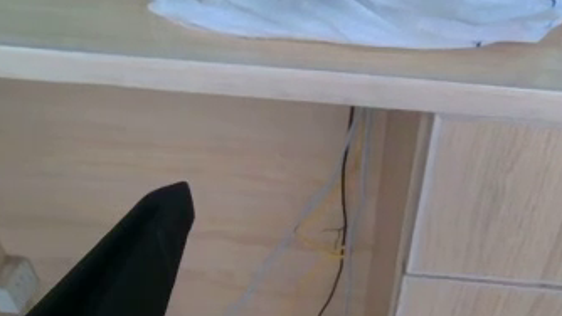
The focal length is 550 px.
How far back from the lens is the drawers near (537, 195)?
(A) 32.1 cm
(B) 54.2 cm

A

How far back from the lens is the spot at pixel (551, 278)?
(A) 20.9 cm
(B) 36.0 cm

B

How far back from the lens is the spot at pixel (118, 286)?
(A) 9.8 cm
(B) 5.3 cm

A

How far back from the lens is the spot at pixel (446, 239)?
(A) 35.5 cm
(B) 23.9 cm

A

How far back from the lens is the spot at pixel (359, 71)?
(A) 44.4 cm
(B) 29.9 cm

B

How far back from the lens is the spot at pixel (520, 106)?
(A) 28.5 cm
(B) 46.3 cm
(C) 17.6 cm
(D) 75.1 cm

A

